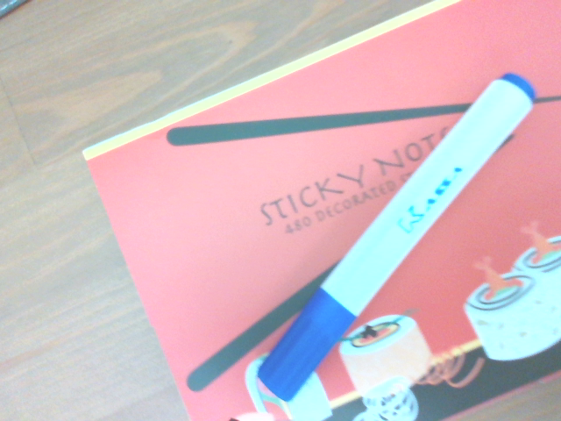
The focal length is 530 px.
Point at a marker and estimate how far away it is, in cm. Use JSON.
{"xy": [413, 219], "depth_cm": 17.2}
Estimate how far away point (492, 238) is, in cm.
18.1
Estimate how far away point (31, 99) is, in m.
0.201
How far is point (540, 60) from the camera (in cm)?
18.8
